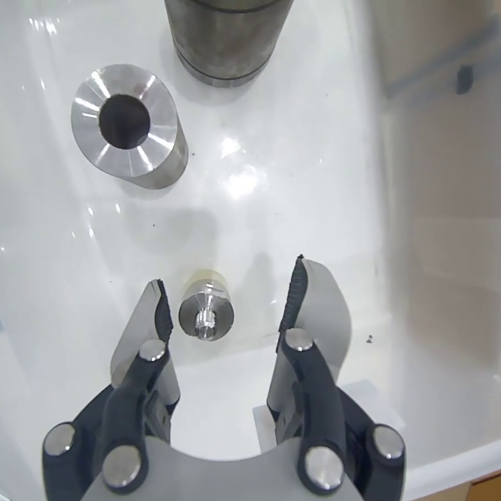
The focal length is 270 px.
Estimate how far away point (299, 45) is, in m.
0.13
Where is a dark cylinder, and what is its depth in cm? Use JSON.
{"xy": [227, 39], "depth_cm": 9.3}
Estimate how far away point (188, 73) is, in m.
0.13
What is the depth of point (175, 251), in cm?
15.4
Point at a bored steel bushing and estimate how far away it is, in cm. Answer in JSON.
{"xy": [128, 130], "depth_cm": 9.9}
